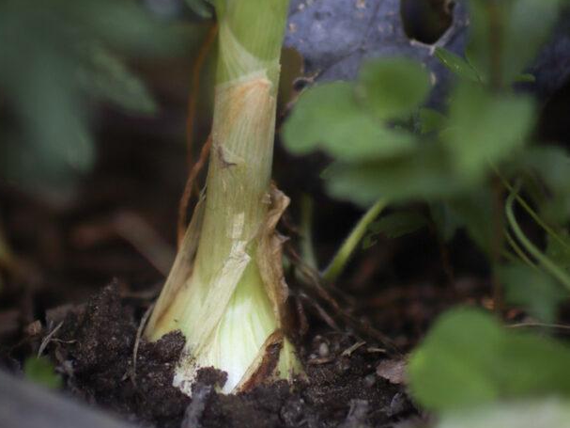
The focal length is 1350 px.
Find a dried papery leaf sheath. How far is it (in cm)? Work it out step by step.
Pixel: (235, 243)
Edge pixels: (225, 390), (228, 32)
Size in the image = √((228 − 225)² + (390 − 32)²) = 358 px
Actual size ≈ 10.4 cm
Distance from the camera = focal length × actual size ÷ size in the image = 1350 × 10.4 ÷ 358 = 39.2 cm
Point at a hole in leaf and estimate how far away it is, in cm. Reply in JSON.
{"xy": [424, 13], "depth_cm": 50.3}
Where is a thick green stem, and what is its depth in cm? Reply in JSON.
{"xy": [249, 69], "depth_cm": 37.9}
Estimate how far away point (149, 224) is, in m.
0.589
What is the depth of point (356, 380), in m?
0.406
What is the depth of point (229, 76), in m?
0.382
